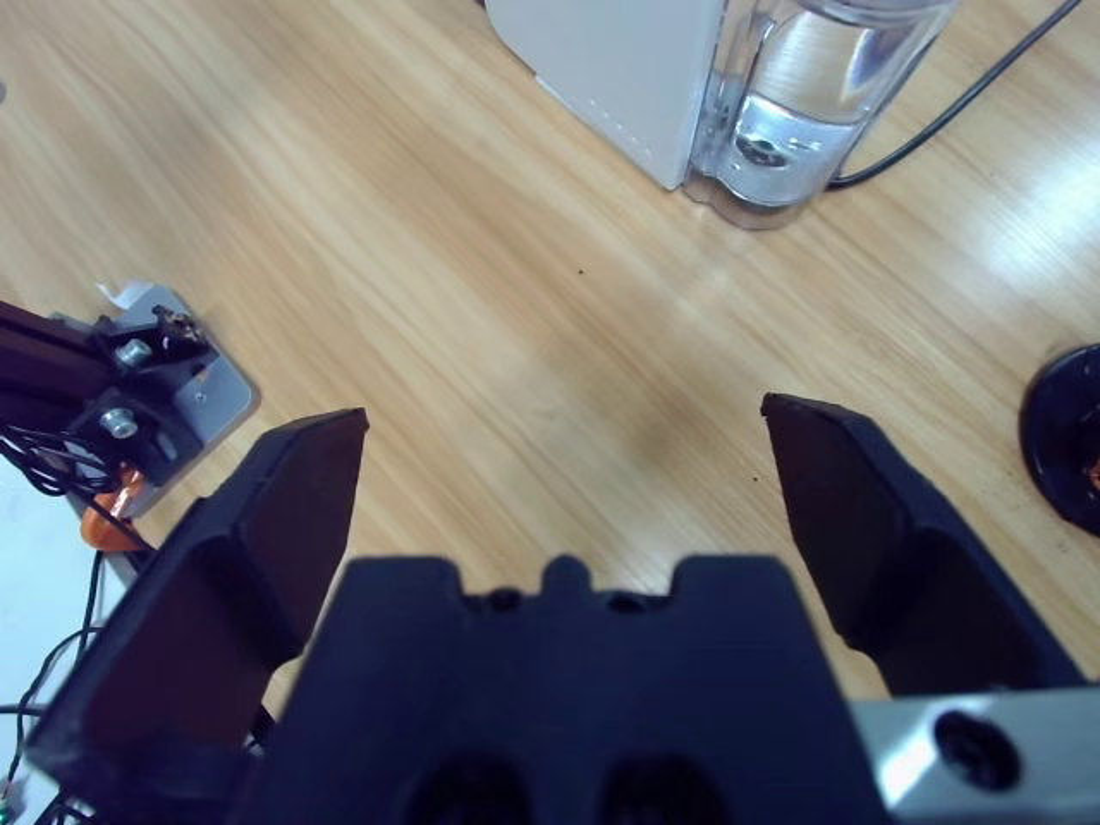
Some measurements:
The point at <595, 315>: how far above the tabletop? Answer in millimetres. 0 millimeters
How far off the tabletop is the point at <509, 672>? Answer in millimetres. 244 millimeters
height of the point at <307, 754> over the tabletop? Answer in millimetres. 250 millimeters
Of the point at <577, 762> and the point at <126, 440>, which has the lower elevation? The point at <126, 440>
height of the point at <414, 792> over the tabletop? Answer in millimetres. 251 millimeters
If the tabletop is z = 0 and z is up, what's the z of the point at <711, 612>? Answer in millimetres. 239 millimeters
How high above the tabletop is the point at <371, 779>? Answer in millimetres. 251 millimeters
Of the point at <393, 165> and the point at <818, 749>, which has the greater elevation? The point at <818, 749>
